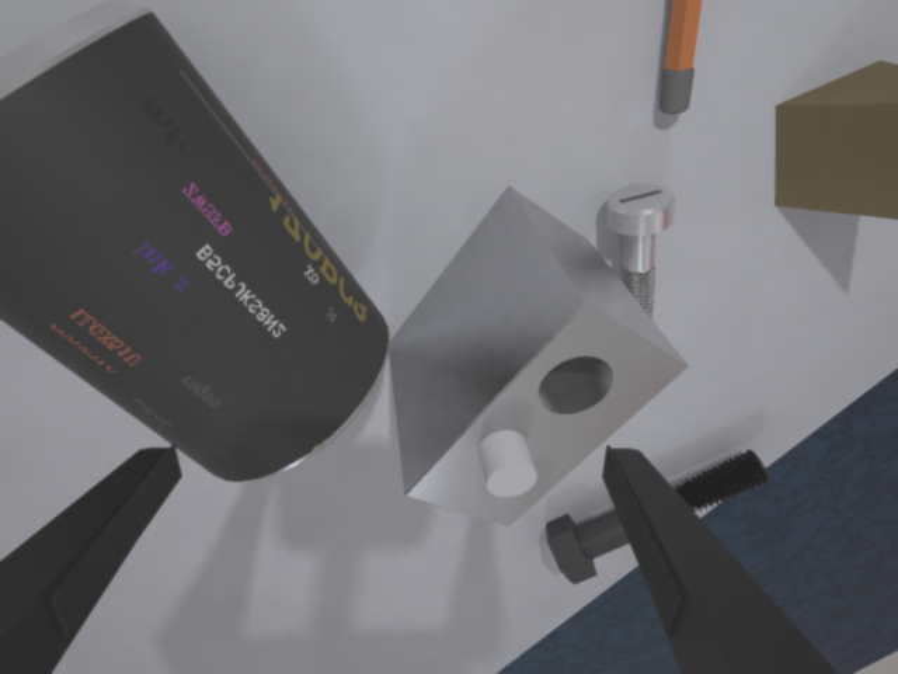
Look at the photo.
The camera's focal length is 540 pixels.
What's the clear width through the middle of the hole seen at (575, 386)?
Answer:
2.1 cm
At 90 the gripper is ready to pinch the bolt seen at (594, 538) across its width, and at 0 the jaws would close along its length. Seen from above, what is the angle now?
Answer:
29°
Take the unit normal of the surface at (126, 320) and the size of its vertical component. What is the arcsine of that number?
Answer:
84°
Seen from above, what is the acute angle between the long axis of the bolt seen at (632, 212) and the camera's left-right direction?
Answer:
79°
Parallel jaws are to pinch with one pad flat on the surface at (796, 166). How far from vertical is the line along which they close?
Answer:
57°
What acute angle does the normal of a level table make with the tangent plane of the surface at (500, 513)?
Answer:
90°
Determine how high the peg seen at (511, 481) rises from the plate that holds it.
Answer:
1.2 cm
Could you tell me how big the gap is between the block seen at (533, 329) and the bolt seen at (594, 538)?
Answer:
11.9 cm
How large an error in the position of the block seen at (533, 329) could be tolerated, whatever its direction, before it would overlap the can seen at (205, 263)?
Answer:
1.7 cm
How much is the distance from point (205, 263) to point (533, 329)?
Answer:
8.1 cm
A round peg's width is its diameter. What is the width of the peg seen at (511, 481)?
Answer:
1.4 cm
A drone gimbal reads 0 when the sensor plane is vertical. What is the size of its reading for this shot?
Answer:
52°
